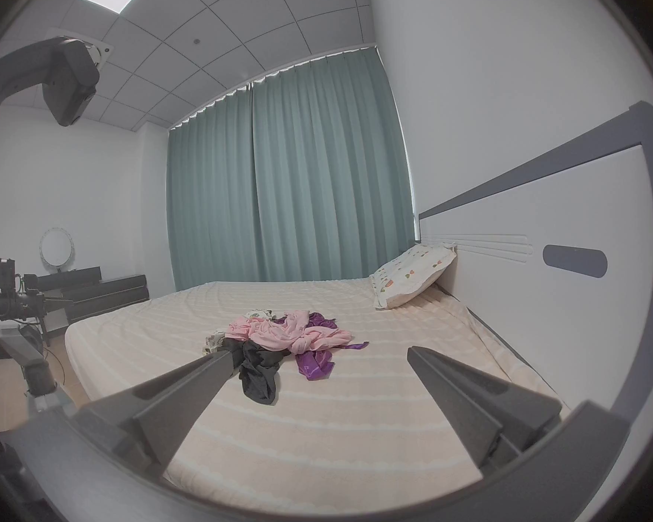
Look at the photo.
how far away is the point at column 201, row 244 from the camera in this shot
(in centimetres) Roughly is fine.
228 centimetres
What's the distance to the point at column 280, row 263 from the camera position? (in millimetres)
2011 millimetres
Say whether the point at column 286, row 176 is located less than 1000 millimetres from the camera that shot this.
No
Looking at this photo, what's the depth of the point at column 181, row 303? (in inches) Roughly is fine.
43 inches
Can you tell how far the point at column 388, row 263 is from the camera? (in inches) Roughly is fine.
53 inches
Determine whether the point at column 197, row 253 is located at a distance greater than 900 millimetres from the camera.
Yes
